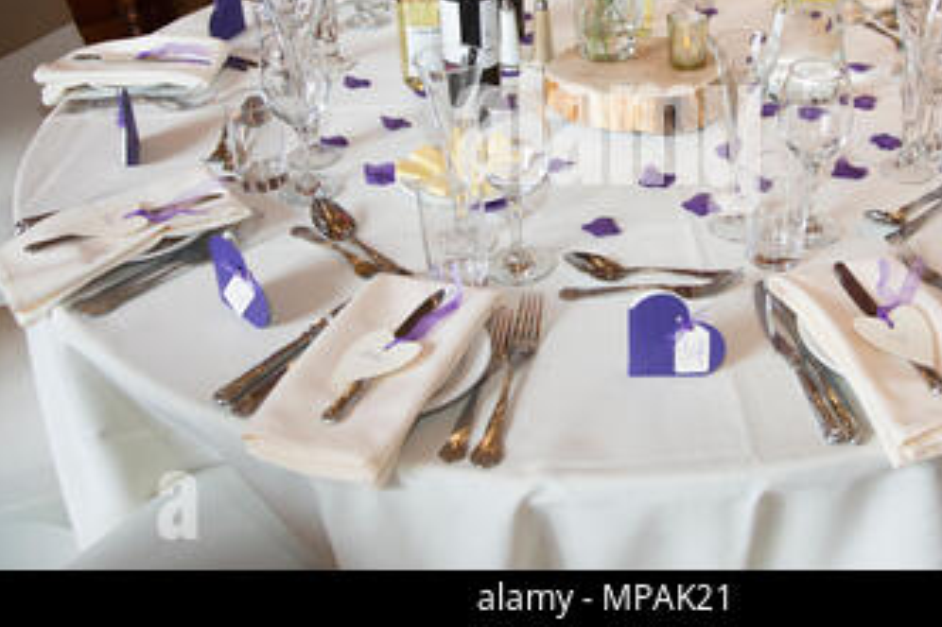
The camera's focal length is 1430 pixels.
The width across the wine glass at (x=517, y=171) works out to six centimetres.
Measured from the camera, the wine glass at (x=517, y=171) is one hundred thirty-three centimetres away.
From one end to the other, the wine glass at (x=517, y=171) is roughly twenty centimetres.
